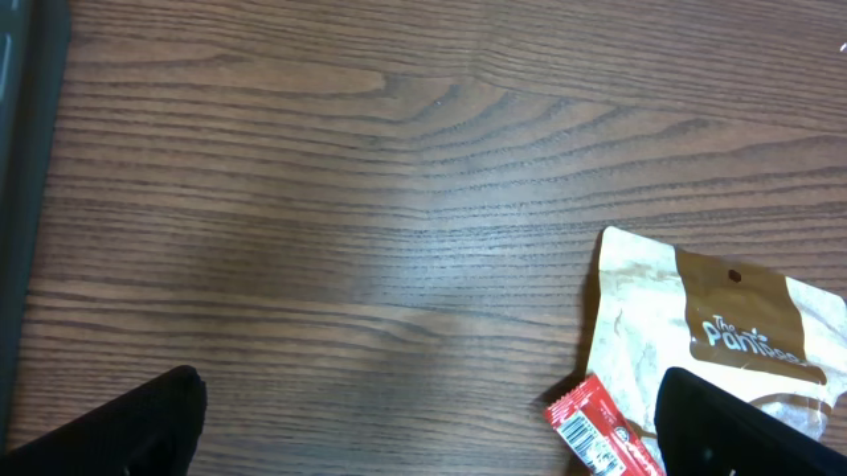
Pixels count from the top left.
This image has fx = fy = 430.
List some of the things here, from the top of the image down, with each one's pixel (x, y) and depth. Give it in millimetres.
- white and brown packet: [777, 344], 216 mm
- red packet with barcode: [589, 421], 211 mm

